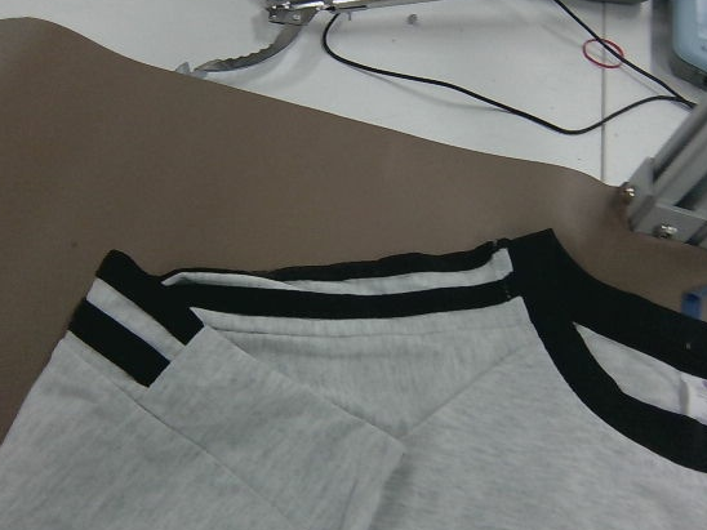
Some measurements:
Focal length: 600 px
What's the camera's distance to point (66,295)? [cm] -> 24.8 centimeters
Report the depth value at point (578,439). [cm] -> 24.1 centimeters
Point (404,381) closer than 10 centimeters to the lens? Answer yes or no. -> no
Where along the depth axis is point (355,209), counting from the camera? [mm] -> 289 millimeters
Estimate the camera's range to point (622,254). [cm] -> 29.1 centimeters
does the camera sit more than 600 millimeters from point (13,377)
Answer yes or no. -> no
